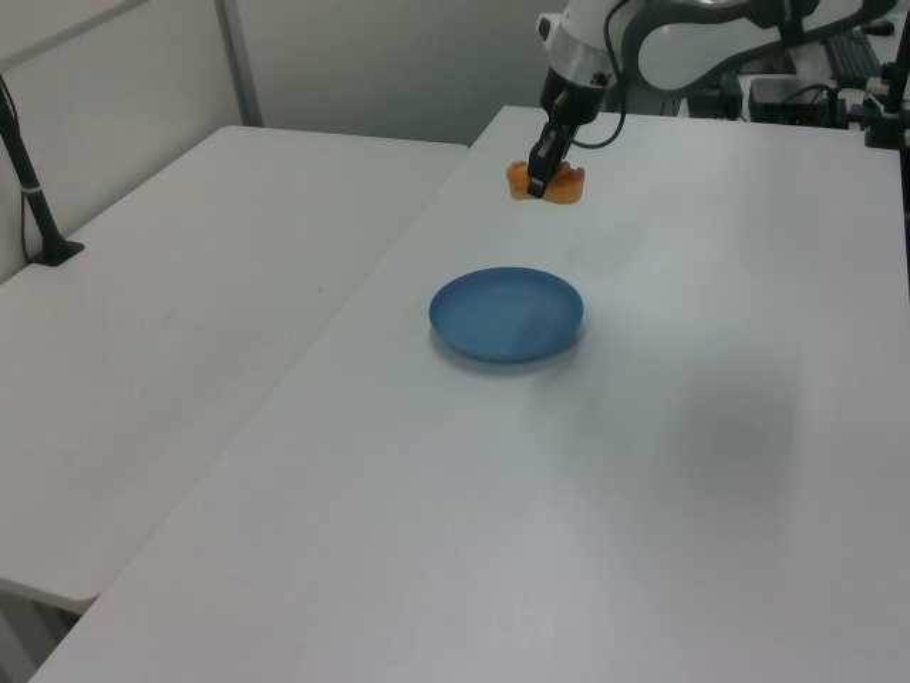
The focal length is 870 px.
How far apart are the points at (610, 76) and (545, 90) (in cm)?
8.4
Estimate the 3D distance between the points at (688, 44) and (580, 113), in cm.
20.3
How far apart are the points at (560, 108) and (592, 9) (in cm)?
12.7
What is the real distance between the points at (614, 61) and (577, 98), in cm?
6.1
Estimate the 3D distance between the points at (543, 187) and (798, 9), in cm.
40.1
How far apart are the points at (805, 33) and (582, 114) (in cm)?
28.0
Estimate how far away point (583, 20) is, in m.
0.964
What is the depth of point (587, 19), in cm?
96.0
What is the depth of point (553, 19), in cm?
103.7
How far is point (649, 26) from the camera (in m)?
0.866
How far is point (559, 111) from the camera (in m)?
1.044
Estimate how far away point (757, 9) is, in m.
0.830
